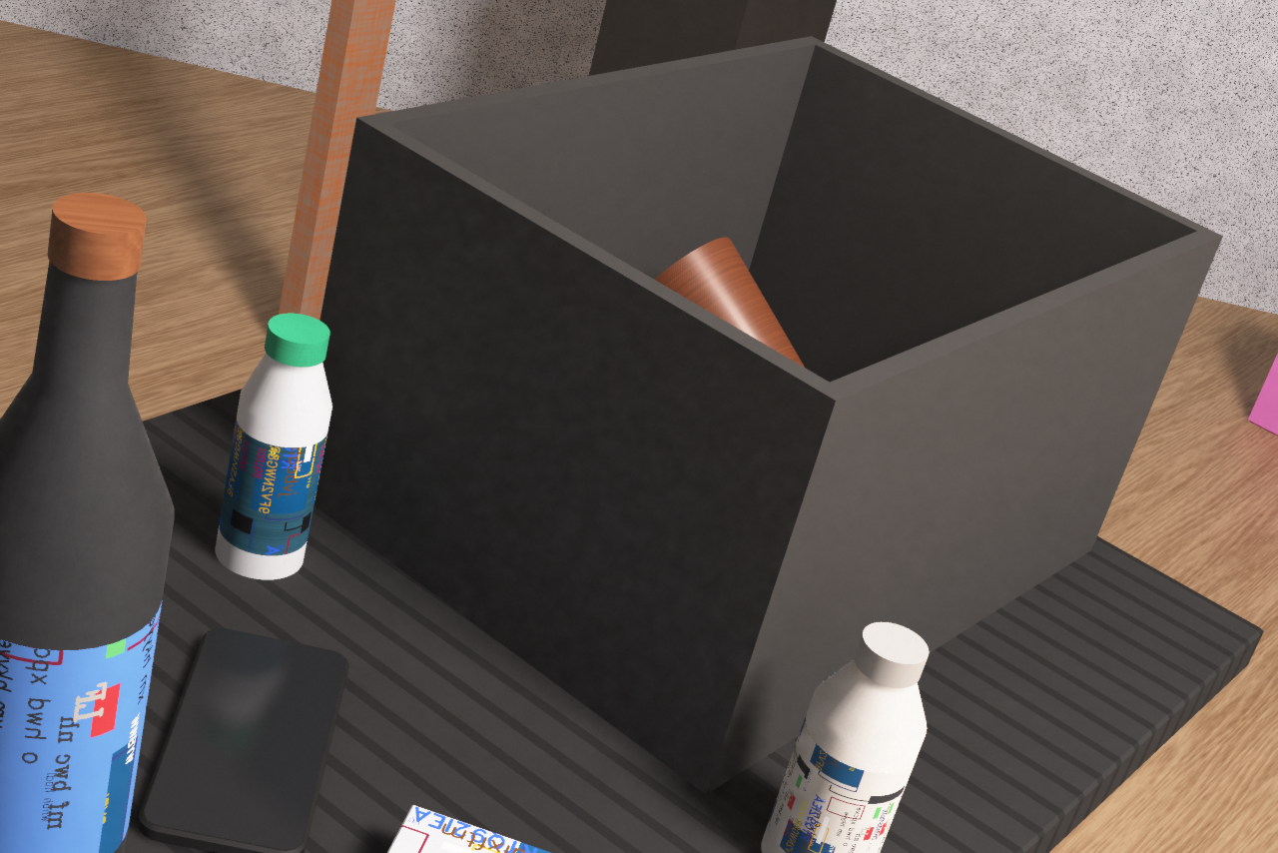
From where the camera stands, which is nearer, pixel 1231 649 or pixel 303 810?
pixel 303 810

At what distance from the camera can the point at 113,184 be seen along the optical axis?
10.065 ft

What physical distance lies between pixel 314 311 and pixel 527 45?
98.9 cm

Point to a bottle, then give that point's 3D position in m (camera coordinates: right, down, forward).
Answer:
(79,548), at (-0.190, 0.042, 0.681)

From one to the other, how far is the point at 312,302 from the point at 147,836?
191.6 centimetres

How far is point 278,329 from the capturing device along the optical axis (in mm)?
966

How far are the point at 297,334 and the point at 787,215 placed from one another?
1.477 feet

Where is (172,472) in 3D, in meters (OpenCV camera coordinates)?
(-0.252, 0.025, 1.081)

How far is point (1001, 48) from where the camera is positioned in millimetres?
3522

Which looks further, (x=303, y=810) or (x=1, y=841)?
(x=303, y=810)

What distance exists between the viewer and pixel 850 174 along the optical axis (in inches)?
50.40

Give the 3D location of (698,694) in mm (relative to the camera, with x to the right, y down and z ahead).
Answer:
(28, 126, 941)

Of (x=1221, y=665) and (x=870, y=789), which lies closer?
(x=870, y=789)

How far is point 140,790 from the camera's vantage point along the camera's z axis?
865mm

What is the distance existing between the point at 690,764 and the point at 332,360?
0.932 feet

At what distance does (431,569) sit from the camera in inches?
40.87

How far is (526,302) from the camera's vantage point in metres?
0.948

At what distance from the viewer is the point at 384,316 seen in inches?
39.88
